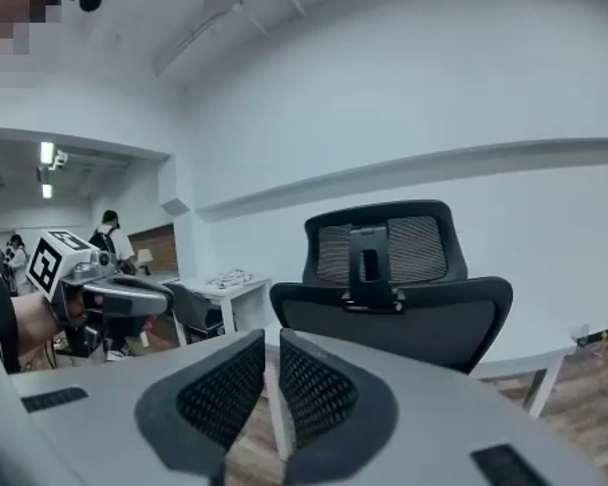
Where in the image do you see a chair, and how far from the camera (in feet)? x=398, y=288, 1 ft
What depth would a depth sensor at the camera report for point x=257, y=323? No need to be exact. about 6 ft
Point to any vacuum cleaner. no vacuum cleaner in this image
